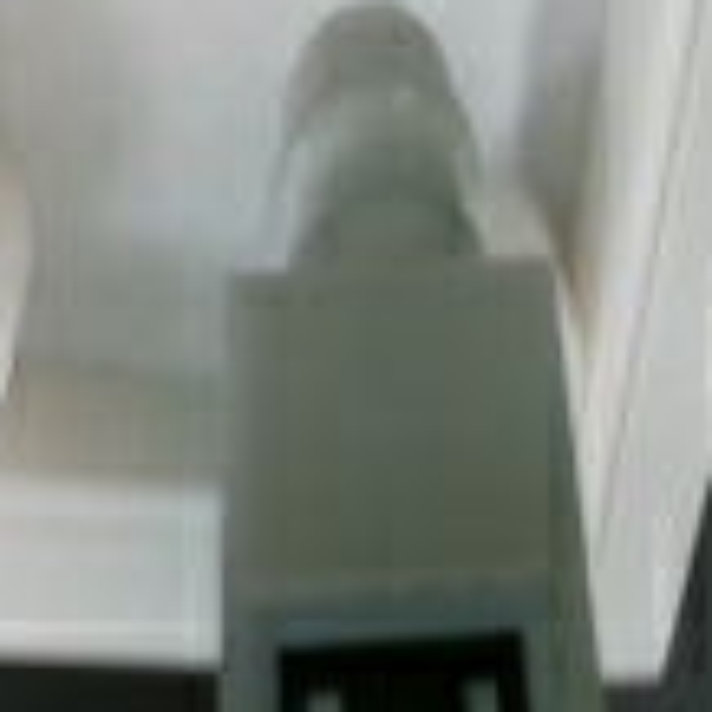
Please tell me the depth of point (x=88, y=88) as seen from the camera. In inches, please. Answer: 8.4
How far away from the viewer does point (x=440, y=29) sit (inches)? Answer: 8.5
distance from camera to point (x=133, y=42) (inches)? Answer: 8.3
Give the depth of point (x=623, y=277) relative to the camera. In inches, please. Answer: 8.1
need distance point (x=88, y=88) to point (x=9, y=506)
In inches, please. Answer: 2.0
